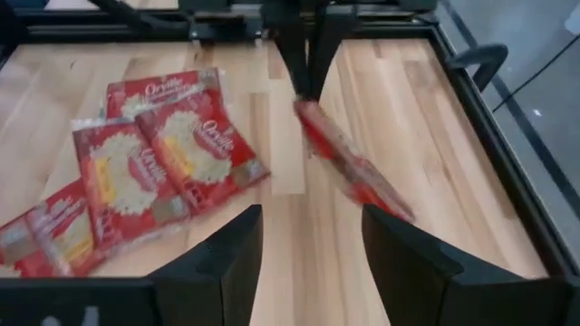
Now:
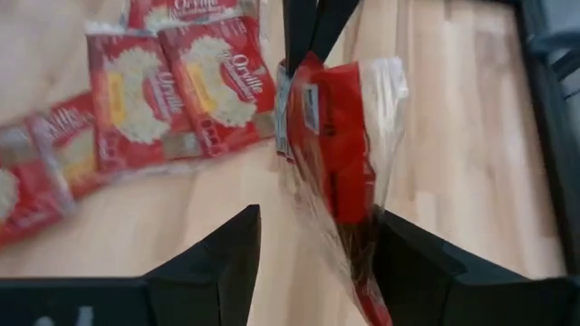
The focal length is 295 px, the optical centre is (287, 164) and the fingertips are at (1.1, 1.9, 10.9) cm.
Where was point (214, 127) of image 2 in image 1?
[197, 187]
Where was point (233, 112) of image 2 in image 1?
[211, 171]
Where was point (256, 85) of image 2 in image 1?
[228, 143]
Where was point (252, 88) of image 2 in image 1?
[224, 146]
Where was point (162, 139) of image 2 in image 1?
[151, 207]
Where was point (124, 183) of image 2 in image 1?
[123, 254]
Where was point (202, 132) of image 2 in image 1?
[187, 193]
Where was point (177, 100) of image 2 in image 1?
[160, 171]
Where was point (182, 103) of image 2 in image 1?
[165, 172]
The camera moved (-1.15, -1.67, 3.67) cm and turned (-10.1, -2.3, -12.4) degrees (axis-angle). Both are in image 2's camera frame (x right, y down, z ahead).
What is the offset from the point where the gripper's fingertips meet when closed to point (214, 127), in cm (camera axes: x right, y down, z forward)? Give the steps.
Same point in image 1: (197, 187)
Lens distortion: small
Corrected for the turn = (197, 187) rotated by (10.1, 2.3, 12.4) degrees = (212, 117)
Disparity in y = 117 − 127 = -10 px
Pixels from centre = 117 − 164 = -47 px
Depth = (focal length × move down − pixels from centre × move ahead) / disparity = (295 × (-1.67) − (-47) × 3.67) / (-10) = (-492.65 − (-172.49)) / (-10) = -320.16 / (-10) = 32.0 cm
Right of the camera = (x − centre x) × depth / focal length = (214 − 287) × 32.0 / 295 = -7.9 cm
Down from the camera = (y − centre y) × depth / focal length = (127 − 164) × 32.0 / 295 = -4.0 cm
Offset = (right, down, depth) − fingertips = (-7.9, -4.0, 32.0) − (1.1, 1.9, 10.9) = (-9.0, -5.9, 21.1) cm
If I closed now, would that point be between the fingertips? no
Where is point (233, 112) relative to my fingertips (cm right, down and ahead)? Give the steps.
Same point in image 1: (211, 171)
Lens distortion: small
Corrected for the turn = (211, 171) rotated by (10.1, 2.3, 12.4) degrees = (228, 104)
Disparity in y = 104 − 112 = -8 px, too small to triangulate
Depth ≈ 32.5 cm
Right of the camera = (x − centre x) × depth / focal length = (233 − 287) × 32.5 / 295 = -5.9 cm
Down from the camera = (y − centre y) × depth / focal length = (112 − 164) × 32.5 / 295 = -5.7 cm
Offset = (right, down, depth) − fingertips = (-5.9, -5.7, 32.5) − (1.1, 1.9, 10.9) = (-7.0, -7.6, 21.6) cm
If I closed now, would that point be between the fingertips? no
